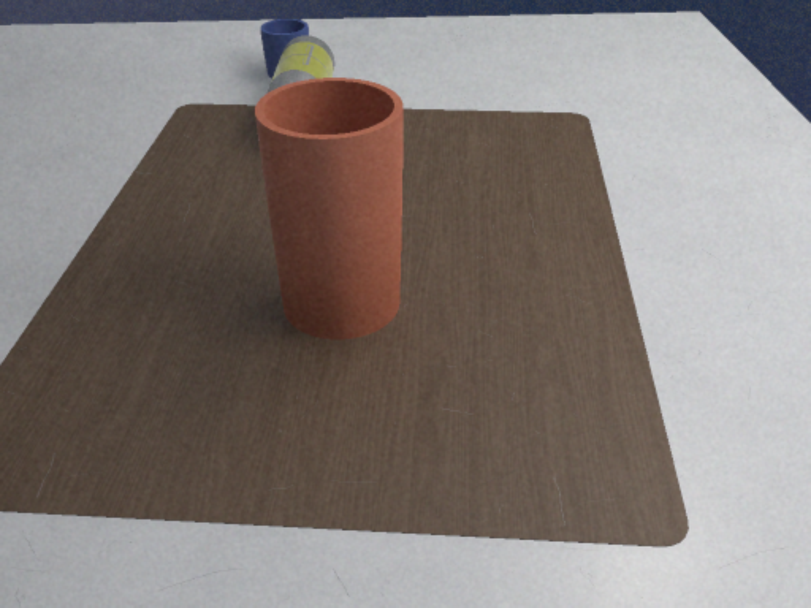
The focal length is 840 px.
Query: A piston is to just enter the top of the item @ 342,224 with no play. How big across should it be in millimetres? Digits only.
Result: 63
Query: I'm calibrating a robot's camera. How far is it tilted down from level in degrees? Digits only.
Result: 37
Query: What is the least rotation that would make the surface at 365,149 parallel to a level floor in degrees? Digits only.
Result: 89
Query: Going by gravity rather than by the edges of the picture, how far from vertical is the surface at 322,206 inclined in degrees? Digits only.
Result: 1
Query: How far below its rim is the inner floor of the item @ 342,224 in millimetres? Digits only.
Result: 113
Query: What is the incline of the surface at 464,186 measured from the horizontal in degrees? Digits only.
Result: 0
